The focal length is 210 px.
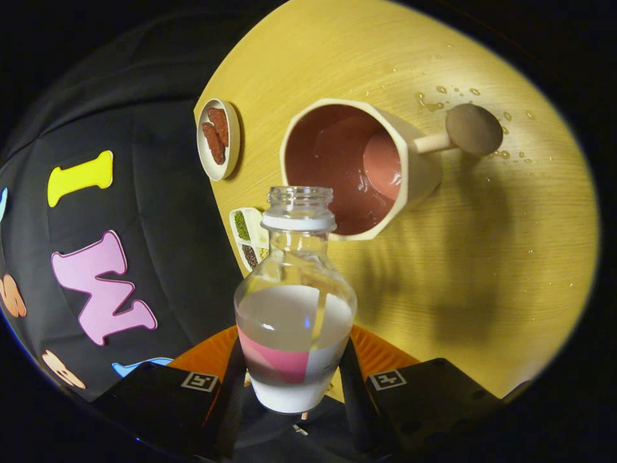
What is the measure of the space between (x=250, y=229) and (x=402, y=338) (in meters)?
0.344

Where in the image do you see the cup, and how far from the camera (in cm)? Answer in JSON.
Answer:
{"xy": [358, 168], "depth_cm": 18.4}

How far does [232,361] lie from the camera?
0.084m

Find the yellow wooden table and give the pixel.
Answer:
(496, 256)

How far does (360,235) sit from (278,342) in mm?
71

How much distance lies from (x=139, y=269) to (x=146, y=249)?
0.072m

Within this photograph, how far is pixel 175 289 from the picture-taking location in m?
0.518

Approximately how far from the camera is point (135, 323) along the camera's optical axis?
406mm

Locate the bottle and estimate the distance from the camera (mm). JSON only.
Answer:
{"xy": [293, 309], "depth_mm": 81}

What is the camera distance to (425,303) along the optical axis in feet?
0.642

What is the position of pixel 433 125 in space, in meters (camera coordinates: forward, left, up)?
(0.133, -0.108, 0.104)

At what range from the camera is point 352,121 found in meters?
0.127

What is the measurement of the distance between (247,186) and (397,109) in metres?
0.307

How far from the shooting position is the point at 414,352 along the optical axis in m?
0.220

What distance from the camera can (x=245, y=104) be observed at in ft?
0.966

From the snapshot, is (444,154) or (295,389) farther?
(444,154)

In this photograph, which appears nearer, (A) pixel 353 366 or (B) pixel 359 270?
(A) pixel 353 366

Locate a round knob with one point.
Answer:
[473, 129]

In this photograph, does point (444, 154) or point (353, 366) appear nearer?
point (353, 366)

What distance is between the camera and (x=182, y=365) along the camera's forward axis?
2.67 inches

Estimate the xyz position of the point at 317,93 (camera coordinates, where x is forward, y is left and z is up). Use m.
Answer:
(0.197, -0.014, 0.187)
